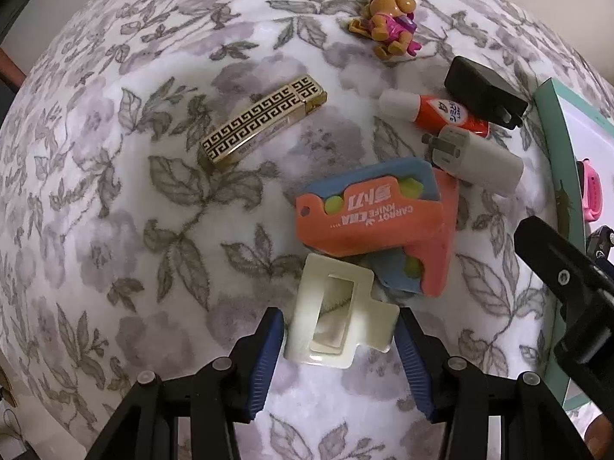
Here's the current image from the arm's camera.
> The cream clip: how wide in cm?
4.5 cm
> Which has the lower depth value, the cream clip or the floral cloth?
the cream clip
